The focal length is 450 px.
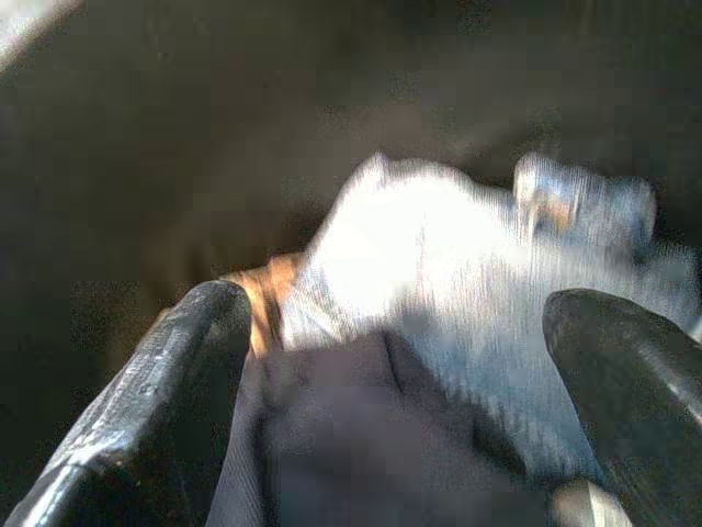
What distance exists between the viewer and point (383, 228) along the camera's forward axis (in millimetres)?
224

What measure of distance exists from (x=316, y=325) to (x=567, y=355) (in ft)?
0.462

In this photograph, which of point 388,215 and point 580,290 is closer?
point 580,290

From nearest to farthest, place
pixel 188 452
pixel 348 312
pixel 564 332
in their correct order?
1. pixel 188 452
2. pixel 564 332
3. pixel 348 312

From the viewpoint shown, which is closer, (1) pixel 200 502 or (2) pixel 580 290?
(1) pixel 200 502

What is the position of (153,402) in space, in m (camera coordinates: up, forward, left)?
(-0.019, 0.061, 0.028)

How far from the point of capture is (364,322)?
21.5 cm

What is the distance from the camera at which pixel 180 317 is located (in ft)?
0.253

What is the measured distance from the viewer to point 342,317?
0.220 metres

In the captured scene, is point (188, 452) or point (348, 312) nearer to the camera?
point (188, 452)

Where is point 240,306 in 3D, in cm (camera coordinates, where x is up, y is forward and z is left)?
(-0.9, 8.8, 2.3)

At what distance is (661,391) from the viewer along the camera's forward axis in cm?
6.5

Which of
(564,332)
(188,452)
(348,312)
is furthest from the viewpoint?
(348,312)

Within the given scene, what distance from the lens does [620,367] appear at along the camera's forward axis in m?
0.075

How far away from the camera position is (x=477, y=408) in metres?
0.168

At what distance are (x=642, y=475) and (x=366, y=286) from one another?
0.526ft

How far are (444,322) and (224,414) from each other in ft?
0.434

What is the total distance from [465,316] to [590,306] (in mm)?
103

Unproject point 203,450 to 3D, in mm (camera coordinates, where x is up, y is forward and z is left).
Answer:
(-30, 70, 24)

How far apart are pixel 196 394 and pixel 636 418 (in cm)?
6.9

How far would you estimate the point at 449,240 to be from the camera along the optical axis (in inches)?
8.02

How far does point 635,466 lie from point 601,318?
2.5cm

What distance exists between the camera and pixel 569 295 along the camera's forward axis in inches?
3.78
